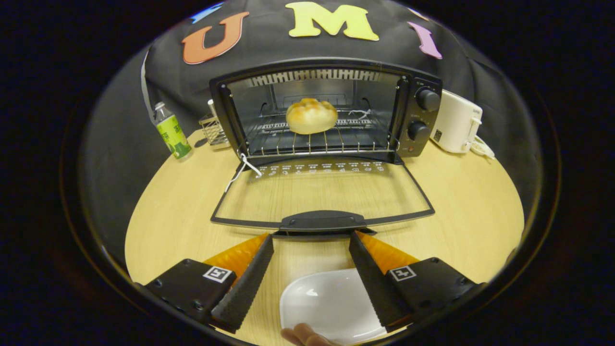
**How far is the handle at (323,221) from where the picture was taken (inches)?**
5.6 in.

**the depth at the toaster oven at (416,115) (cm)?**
17.6 cm.

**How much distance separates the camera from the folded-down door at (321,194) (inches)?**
8.9 in.

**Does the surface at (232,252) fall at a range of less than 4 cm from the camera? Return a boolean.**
False

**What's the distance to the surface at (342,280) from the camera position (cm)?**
12.9 cm.

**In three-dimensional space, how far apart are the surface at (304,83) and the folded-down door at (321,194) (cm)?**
31.5 cm.

